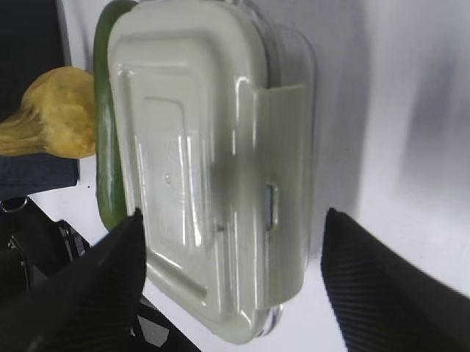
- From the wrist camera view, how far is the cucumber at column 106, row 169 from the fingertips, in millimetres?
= 155
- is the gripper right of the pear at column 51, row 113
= Yes
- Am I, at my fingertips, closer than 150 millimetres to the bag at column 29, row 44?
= No
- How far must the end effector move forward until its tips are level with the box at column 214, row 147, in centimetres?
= 1.8
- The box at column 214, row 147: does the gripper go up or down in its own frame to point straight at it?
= up
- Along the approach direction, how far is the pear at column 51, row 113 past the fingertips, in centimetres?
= 16.5
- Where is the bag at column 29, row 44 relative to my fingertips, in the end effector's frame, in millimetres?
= left 181, up 34, forward 252
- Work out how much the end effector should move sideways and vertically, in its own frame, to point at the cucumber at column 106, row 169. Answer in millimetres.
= left 84, down 33
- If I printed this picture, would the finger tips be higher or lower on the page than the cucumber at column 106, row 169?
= Lower
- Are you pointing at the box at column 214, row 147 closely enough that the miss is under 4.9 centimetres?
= Yes
